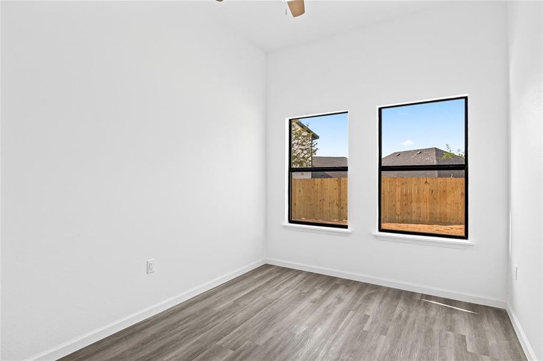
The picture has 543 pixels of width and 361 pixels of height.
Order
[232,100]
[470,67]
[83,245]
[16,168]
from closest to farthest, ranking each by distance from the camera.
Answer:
[16,168] < [83,245] < [470,67] < [232,100]

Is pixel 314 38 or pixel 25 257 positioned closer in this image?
pixel 25 257

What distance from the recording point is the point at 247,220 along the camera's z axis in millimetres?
3865

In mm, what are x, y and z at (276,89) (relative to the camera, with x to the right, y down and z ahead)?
(78, -1297, 4176)

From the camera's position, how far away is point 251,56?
13.0 ft

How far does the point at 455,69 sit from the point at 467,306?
2.36m

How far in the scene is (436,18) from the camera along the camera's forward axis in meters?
3.09

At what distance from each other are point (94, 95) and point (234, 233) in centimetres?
213

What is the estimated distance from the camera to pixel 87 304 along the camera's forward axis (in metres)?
2.16

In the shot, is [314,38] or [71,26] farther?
[314,38]

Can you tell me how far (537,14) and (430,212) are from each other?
201 cm

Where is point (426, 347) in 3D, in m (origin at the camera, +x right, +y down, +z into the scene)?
(1.13, 1.22, 2.13)

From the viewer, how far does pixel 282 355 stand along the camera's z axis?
204 centimetres

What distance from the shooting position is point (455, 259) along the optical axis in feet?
9.76

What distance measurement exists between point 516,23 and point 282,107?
2550mm

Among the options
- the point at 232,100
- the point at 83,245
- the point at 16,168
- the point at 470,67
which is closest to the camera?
the point at 16,168

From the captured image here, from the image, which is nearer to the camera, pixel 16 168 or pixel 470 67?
pixel 16 168

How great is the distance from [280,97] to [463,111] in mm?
2220

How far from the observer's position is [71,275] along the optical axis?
2066 mm

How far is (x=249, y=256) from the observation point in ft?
12.8

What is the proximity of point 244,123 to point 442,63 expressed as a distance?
91.1 inches

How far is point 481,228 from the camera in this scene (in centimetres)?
287

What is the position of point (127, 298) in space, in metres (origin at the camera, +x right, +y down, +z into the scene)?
(-1.20, 0.99, 2.43)
